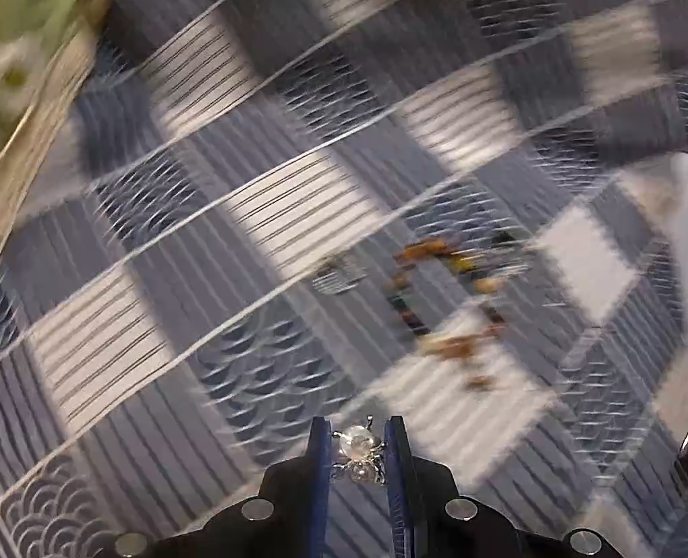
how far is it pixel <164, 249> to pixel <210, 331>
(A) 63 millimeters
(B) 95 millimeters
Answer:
(A)
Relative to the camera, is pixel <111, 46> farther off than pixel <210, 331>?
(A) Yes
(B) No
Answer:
(A)
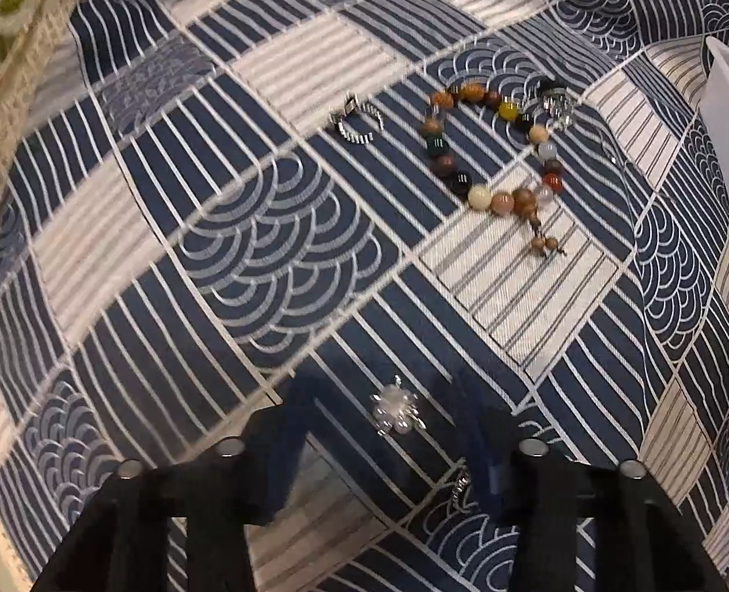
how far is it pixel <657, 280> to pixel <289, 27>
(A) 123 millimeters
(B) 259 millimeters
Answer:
(B)
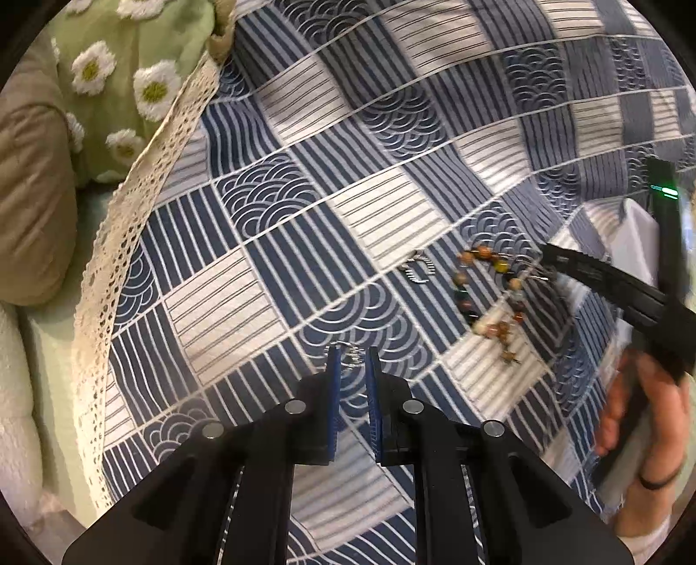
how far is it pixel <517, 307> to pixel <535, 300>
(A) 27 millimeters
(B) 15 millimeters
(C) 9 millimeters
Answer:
(A)
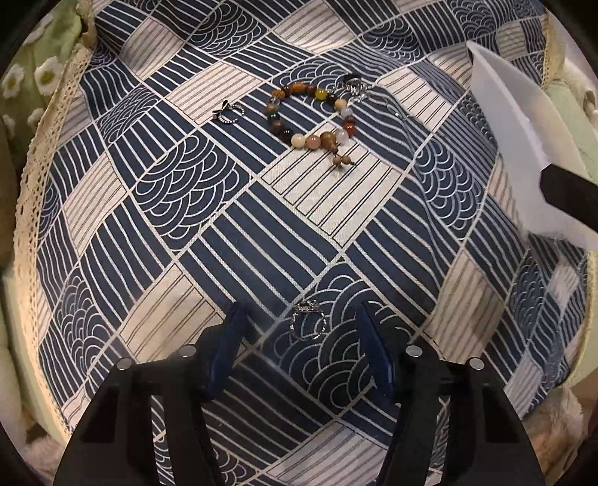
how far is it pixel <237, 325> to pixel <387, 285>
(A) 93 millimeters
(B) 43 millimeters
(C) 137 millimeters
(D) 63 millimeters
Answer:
(A)
